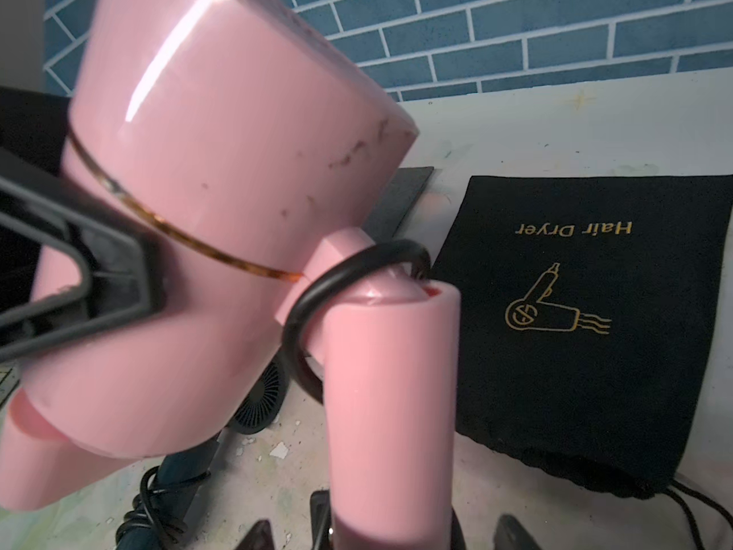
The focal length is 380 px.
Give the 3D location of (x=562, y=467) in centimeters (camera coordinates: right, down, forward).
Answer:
(12.1, 11.1, 22.5)

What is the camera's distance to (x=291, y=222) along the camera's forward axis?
0.243 feet

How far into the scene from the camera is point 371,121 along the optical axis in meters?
0.072

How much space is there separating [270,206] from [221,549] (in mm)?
306

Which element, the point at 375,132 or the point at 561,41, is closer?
the point at 375,132

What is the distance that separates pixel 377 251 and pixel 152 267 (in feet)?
0.135

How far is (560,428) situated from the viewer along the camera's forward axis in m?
0.232

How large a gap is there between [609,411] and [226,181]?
25.3 cm

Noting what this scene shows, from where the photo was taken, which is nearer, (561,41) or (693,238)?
(693,238)

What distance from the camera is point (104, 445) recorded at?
3.65 inches

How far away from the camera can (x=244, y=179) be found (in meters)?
0.069

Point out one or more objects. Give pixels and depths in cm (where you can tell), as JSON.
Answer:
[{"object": "black pouch", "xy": [592, 326], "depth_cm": 26.9}, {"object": "pink hair dryer", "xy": [224, 196], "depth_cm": 7.0}, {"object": "black cord", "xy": [338, 280]}]

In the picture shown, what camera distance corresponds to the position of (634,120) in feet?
1.311

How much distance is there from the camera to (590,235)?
1.050 ft

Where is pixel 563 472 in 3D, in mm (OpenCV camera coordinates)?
(121, 114, 224)

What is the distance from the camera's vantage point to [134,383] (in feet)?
0.279

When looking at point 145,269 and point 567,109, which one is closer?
point 145,269

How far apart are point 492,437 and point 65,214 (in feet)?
0.830
